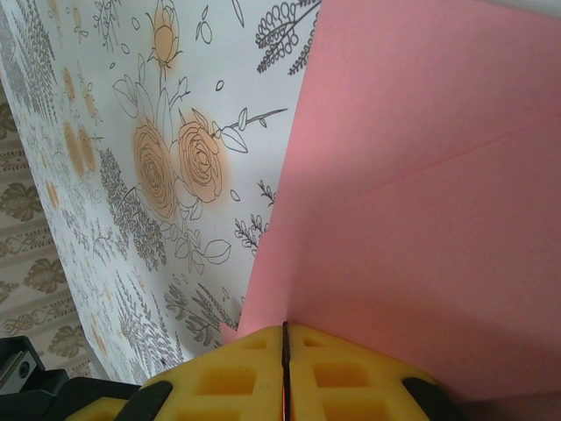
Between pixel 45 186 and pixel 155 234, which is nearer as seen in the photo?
pixel 155 234

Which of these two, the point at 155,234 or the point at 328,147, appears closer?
the point at 328,147

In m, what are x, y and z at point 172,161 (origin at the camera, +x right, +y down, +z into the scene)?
(-0.040, -0.018, 0.124)

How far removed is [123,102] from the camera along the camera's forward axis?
14.5cm

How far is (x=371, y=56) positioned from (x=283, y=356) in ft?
0.20

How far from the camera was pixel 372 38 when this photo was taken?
5.5 cm

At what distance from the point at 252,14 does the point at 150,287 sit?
0.531ft

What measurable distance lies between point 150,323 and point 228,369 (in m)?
0.17

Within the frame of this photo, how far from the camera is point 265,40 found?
73 millimetres

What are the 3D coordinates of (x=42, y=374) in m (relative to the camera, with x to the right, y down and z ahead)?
(-0.103, 0.070, 0.145)

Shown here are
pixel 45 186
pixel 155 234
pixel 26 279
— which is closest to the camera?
pixel 155 234

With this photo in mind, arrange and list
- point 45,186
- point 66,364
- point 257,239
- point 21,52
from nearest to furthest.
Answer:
point 257,239 < point 21,52 < point 45,186 < point 66,364

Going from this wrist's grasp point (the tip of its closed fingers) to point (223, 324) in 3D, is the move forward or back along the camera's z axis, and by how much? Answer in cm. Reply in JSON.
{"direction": "forward", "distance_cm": 3.7}

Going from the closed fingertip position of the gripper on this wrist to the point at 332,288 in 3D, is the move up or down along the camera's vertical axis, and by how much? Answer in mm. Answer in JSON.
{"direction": "up", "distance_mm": 18}

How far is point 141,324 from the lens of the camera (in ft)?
0.78

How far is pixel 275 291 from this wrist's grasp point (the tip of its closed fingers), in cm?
1.4

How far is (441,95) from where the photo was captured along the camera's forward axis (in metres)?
0.05

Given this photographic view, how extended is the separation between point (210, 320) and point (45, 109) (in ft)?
0.86

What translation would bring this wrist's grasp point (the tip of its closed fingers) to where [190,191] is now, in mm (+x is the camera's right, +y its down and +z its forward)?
(-33, -42, 26)

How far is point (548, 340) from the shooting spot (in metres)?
0.05

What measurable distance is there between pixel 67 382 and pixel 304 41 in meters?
0.13

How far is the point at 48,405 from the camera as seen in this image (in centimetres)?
11.0

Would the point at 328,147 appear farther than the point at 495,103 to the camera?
Yes

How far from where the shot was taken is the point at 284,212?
8.3 cm

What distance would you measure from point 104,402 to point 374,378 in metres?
0.10

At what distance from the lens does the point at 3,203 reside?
573mm

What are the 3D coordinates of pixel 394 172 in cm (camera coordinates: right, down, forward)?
(1.9, -0.7, 5.9)
